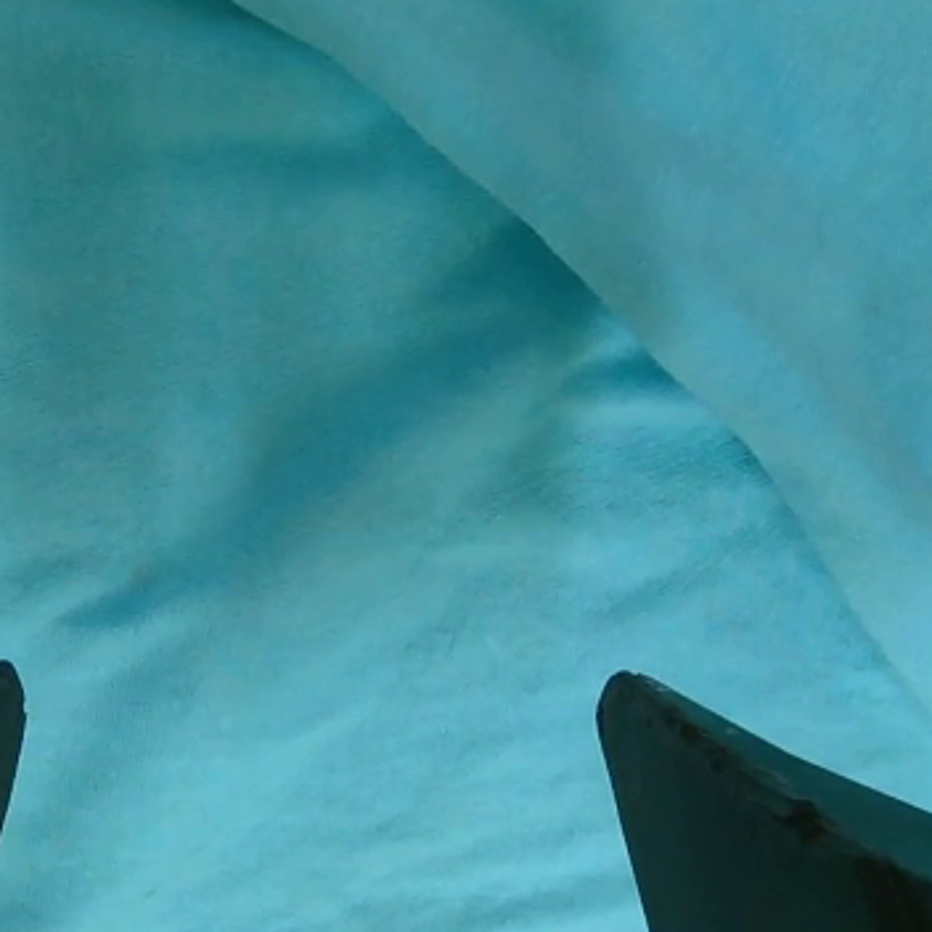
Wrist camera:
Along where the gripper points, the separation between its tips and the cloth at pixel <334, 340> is five centimetres.
